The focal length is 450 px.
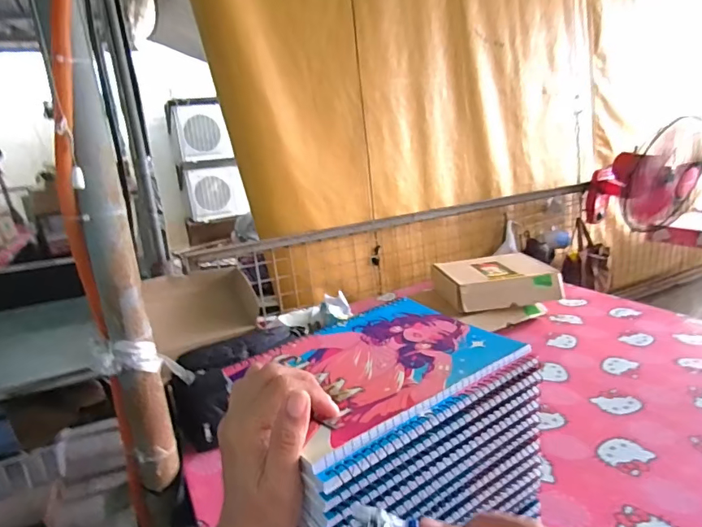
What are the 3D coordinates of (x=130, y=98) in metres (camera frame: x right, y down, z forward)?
(-0.547, -0.408, 1.127)

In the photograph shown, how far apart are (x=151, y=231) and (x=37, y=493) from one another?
1.258m

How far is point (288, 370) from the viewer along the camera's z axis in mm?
304

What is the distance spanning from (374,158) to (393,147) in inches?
3.42

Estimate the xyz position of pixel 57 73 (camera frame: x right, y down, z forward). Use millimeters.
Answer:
(-355, -230, 550)

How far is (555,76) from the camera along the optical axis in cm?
187.5

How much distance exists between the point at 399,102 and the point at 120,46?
0.850 metres

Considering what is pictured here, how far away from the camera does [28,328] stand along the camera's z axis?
69.56 inches

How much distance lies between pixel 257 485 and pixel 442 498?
13.0cm

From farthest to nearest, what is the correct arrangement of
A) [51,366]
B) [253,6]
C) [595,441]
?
[51,366], [253,6], [595,441]

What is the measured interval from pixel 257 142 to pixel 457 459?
3.992 feet

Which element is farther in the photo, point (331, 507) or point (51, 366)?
point (51, 366)

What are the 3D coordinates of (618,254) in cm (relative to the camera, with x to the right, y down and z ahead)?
(124.4, -4.3, 211.3)

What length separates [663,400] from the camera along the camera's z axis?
2.747 feet

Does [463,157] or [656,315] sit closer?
[656,315]

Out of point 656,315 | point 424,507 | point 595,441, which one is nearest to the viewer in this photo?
point 424,507

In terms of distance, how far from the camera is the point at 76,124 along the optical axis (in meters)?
0.588

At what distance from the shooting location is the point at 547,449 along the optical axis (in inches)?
29.17

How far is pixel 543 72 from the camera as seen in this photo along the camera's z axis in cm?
184.3

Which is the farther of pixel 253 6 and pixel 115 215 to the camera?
pixel 253 6

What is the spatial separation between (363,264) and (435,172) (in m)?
0.443

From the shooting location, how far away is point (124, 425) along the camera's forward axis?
71.0cm

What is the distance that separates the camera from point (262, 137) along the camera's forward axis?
53.41 inches
